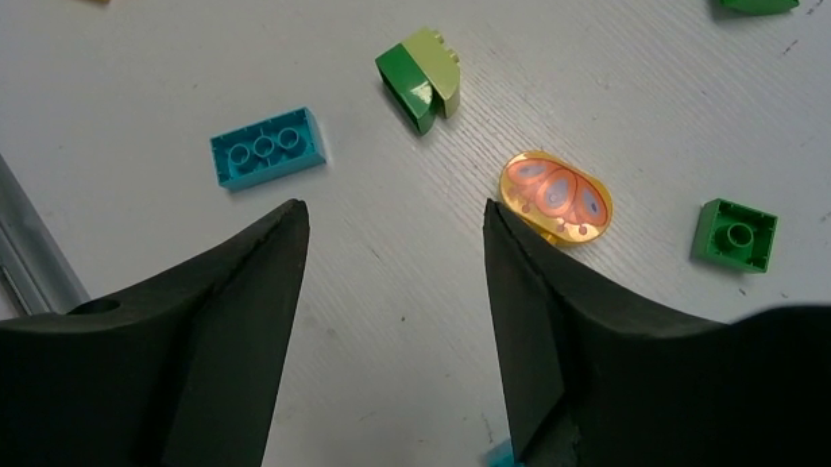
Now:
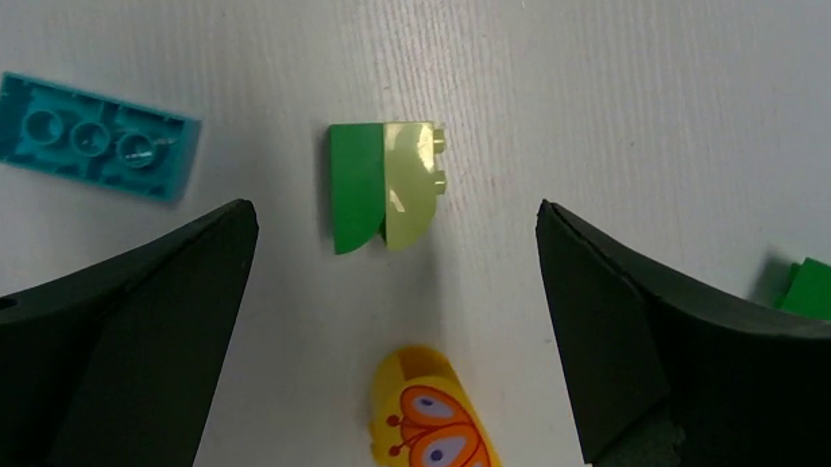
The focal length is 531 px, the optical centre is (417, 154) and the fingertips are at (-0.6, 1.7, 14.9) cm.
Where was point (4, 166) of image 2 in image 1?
[228, 186]
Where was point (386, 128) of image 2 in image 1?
[404, 44]
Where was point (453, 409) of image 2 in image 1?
[545, 165]
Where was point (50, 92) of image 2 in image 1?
[234, 134]
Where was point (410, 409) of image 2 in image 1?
[517, 179]
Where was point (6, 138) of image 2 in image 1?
[223, 170]
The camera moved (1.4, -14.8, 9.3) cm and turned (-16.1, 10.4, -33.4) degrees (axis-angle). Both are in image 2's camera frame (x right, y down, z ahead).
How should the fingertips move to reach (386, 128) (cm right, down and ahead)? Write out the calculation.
In image 1: (404, 44)
Lens distortion: small
With the camera's turn undone = (404, 44) rotated by (16.1, -10.4, 33.4) degrees = (421, -136)
Disparity in y = -136 - 128 = -264 px
Pixels from centre = -136 - 154 = -290 px
Depth = (focal length * move down - pixels from centre * move ahead) / disparity = (531 * (-14.8) - (-290) * 9.3) / (-264) = (-7858.8 - (-2697)) / (-264) = -5161.8 / (-264) = 19.6 cm
Right of the camera = (x - centre x) * depth / focal length = (386 - 417) * 19.6 / 531 = -1.1 cm
Down from the camera = (y - centre y) * depth / focal length = (128 - 154) * 19.6 / 531 = -1.0 cm
Offset = (right, down, depth) - fingertips = (-1.1, -1.0, 19.6) - (-0.6, 1.7, 14.9) = (-0.5, -2.7, 4.7) cm
Between the fingers? no
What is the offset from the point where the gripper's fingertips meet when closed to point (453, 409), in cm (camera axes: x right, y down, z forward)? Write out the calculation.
In image 1: (545, 165)
Lens distortion: small
With the camera's turn undone = (545, 165) rotated by (16.1, -10.4, 33.4) degrees = (468, 64)
Disparity in y = 64 - 409 = -345 px
Pixels from centre = 64 - 154 = -90 px
Depth = (focal length * move down - pixels from centre * move ahead) / disparity = (531 * (-14.8) - (-90) * 9.3) / (-345) = (-7858.8 - (-837)) / (-345) = -7021.8 / (-345) = 20.4 cm
Right of the camera = (x - centre x) * depth / focal length = (453 - 417) * 20.4 / 531 = 1.4 cm
Down from the camera = (y - centre y) * depth / focal length = (409 - 154) * 20.4 / 531 = 9.8 cm
Offset = (right, down, depth) - fingertips = (1.4, 9.8, 20.4) - (-0.6, 1.7, 14.9) = (2.0, 8.1, 5.5) cm
Between the fingers? no
